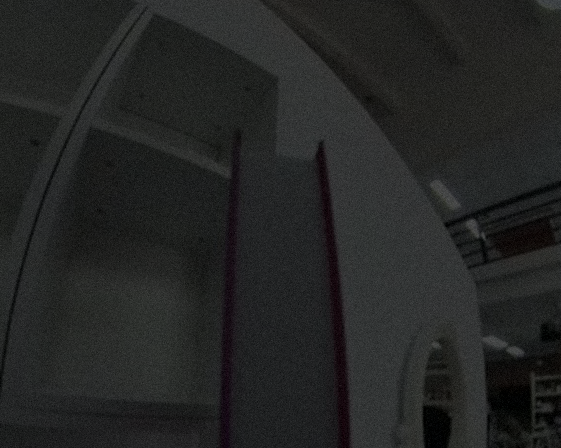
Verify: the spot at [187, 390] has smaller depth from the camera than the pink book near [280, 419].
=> No
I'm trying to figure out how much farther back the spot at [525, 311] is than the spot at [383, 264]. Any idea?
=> 2050 millimetres
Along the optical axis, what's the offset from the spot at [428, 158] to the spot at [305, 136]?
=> -2343 millimetres
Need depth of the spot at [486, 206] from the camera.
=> 3727 millimetres
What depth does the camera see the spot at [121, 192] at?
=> 409 millimetres
